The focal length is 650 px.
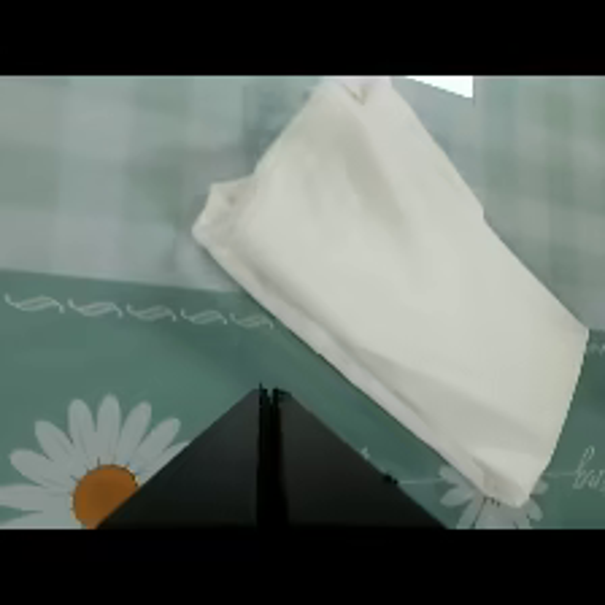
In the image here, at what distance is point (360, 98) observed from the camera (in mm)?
510

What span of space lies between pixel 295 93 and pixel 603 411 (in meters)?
0.401

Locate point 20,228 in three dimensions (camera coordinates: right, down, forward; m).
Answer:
(-0.151, -0.049, 0.373)

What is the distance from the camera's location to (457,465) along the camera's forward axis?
50.6 cm

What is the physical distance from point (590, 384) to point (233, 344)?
0.359m

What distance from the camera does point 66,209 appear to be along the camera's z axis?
1.272 feet

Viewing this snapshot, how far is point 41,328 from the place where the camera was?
37.0 cm

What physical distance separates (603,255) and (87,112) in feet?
1.613

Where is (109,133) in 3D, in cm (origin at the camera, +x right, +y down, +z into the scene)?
(-10.8, -11.3, 40.8)

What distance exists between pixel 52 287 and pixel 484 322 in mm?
335

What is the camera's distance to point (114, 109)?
412 mm

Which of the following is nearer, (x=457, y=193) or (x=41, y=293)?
(x=41, y=293)

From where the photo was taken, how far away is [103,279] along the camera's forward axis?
15.46 inches

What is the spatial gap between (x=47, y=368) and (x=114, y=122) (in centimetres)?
16.0

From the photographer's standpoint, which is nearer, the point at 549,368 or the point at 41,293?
the point at 41,293

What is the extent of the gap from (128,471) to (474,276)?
0.314 meters

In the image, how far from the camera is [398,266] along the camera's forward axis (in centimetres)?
49.6

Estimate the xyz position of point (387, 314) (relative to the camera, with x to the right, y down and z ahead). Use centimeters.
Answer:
(7.9, 0.1, 48.4)

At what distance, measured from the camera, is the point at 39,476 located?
0.356 m

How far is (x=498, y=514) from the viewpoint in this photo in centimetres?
52.1

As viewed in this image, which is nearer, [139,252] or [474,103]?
[139,252]
